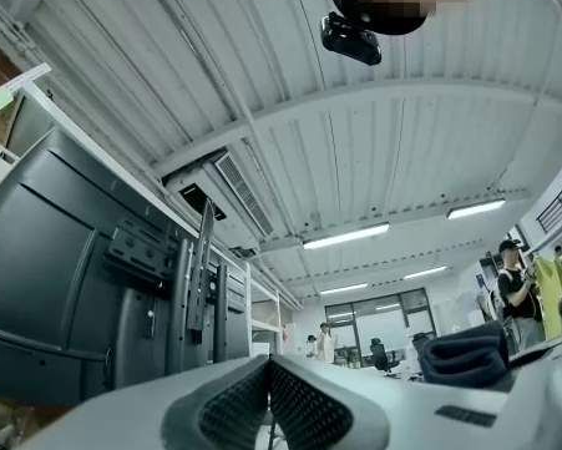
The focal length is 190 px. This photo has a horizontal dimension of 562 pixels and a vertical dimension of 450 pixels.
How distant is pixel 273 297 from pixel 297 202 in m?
1.263

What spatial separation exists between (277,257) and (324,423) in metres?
3.489

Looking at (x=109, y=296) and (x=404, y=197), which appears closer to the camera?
(x=109, y=296)

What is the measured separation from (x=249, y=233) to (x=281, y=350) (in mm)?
1608

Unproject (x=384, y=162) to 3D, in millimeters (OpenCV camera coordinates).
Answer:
(1179, -743, 2060)

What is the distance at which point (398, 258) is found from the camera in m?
3.996

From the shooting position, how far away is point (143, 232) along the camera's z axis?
0.460 metres

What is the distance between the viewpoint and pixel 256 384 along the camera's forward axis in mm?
77

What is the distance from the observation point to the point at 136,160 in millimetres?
1375

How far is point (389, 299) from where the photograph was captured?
4.568 metres

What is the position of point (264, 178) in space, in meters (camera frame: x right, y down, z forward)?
(-0.176, -0.520, 2.120)

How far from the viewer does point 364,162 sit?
205.0 centimetres

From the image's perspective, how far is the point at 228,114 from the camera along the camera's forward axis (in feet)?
5.097

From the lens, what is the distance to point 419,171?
84.90 inches

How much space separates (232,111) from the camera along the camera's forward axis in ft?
5.060

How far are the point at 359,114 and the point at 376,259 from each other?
324.7cm

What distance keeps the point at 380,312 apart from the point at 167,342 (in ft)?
17.700

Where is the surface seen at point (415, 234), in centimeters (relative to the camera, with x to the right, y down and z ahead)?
(260.5, 10.2, 330.1)

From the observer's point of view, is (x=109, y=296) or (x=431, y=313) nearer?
(x=109, y=296)

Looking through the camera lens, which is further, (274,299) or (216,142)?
(274,299)

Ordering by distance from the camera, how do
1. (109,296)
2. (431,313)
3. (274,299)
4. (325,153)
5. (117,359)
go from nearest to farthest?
(117,359) → (109,296) → (325,153) → (274,299) → (431,313)

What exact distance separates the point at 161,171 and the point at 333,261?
339.3 cm

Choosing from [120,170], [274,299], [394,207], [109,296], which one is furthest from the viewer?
[394,207]
